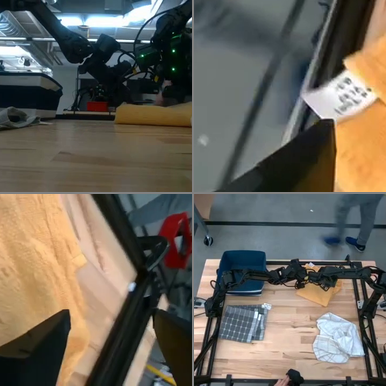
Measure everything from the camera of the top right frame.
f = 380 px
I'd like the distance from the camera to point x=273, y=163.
0.080 m
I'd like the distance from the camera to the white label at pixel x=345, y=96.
0.221 m
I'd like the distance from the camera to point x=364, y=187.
0.189 m
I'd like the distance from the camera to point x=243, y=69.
1.887 m
